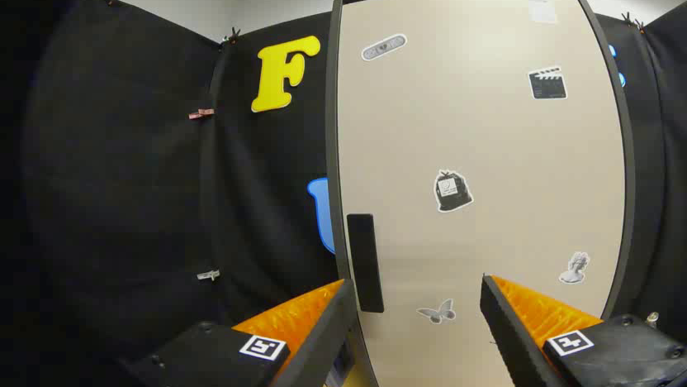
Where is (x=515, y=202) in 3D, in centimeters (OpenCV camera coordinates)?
(18.6, 1.5, 25.3)

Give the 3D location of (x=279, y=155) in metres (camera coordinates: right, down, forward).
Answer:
(-0.232, -0.146, 0.941)

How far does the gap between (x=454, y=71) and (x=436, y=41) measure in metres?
0.055

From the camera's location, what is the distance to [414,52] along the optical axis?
0.934 feet

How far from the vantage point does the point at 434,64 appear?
27.6 centimetres

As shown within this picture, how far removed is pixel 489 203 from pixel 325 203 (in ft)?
2.181

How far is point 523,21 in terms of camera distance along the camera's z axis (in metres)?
0.219

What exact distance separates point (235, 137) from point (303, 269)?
0.605 meters

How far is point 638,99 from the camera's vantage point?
0.501 m

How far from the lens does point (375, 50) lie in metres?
0.306

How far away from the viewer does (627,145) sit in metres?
0.181

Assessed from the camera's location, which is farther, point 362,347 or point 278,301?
point 278,301

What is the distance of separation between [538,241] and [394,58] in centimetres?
31.2

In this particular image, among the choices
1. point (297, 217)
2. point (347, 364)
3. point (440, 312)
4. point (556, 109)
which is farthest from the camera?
point (297, 217)

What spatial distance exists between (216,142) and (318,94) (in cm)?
46.0

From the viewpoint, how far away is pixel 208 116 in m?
0.982

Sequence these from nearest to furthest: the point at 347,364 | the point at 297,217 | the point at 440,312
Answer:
the point at 440,312
the point at 347,364
the point at 297,217

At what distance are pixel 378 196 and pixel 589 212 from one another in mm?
258

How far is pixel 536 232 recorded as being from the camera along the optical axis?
24.6 cm

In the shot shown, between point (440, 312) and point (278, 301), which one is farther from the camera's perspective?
point (278, 301)

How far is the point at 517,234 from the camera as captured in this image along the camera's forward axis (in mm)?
256

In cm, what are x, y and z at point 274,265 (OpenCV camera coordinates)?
(-26.7, 30.0, 95.7)

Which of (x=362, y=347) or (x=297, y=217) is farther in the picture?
(x=297, y=217)
